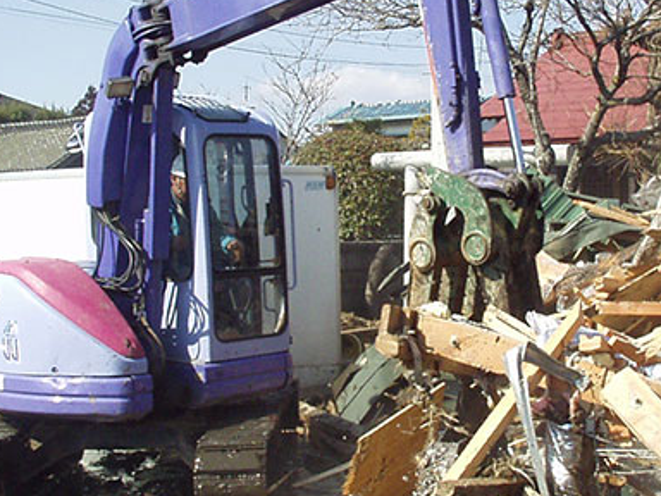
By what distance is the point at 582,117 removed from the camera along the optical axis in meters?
17.2

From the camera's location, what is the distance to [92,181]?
706 centimetres

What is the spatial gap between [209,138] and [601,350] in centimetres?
315

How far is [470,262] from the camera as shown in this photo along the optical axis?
5084mm

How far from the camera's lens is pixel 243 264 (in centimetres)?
701

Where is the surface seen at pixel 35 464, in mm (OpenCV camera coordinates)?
(-2072, 1520, 7167)

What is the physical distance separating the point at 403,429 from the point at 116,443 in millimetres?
2817

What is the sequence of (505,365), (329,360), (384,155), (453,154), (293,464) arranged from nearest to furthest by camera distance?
(505,365) < (453,154) < (293,464) < (329,360) < (384,155)

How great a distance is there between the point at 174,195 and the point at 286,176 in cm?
293

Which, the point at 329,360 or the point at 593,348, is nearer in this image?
the point at 593,348

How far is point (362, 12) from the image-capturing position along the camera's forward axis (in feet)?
45.2

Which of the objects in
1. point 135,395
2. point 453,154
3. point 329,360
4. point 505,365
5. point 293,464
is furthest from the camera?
point 329,360

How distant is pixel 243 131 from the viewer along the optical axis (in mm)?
7141

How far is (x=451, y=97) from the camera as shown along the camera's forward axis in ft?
18.1

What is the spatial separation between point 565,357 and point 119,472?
14.7 ft

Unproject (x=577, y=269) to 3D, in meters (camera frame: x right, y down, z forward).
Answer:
(2.23, 0.19, 8.92)

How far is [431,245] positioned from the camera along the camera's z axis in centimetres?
526

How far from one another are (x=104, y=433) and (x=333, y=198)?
424 centimetres

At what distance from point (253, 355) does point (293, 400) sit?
37.2 inches

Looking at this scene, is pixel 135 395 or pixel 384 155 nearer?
pixel 135 395

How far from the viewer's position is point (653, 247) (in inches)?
334

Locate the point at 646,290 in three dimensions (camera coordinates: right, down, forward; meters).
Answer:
(2.28, 0.30, 7.11)

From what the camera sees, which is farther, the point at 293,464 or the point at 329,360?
the point at 329,360
